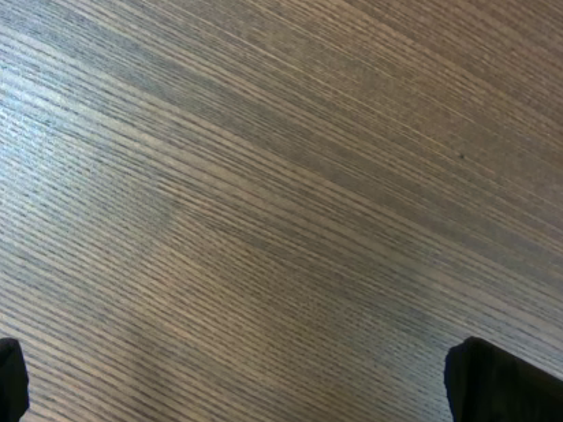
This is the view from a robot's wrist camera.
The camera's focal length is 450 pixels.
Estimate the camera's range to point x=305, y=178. ~17.5 centimeters
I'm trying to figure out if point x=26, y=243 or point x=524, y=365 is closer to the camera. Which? point x=524, y=365
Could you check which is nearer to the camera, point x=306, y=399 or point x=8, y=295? point x=8, y=295
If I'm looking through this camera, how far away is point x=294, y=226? ~17.4 centimeters
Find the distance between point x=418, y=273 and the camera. ~18.5 centimeters
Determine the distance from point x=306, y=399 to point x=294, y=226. ~6.7 centimeters
